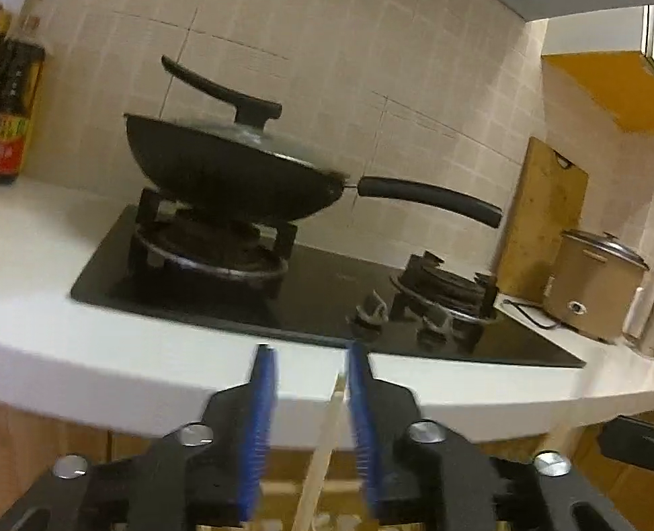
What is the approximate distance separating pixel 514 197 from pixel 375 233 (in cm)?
44.4

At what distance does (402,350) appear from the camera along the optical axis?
42.6cm

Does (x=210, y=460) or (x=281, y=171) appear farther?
(x=281, y=171)

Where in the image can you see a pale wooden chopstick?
[310,488]

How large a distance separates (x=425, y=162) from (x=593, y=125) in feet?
2.338

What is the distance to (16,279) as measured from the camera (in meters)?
0.285

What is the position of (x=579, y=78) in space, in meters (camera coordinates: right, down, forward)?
(0.761, -0.551, 0.976)

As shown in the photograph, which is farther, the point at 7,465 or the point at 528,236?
the point at 528,236

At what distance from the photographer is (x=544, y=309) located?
988 millimetres

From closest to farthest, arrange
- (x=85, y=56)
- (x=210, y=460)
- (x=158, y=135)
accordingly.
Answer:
(x=210, y=460) → (x=158, y=135) → (x=85, y=56)

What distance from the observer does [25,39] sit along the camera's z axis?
46.8 centimetres

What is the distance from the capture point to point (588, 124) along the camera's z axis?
1.099 meters

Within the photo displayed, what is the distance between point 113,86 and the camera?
0.664 m

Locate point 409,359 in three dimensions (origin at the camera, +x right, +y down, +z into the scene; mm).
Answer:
(86, 99, 421)

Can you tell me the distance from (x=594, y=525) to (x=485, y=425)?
1.181 ft

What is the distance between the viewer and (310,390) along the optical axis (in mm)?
304

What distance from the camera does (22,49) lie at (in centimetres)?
46.4

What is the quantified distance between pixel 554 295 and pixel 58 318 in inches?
40.98
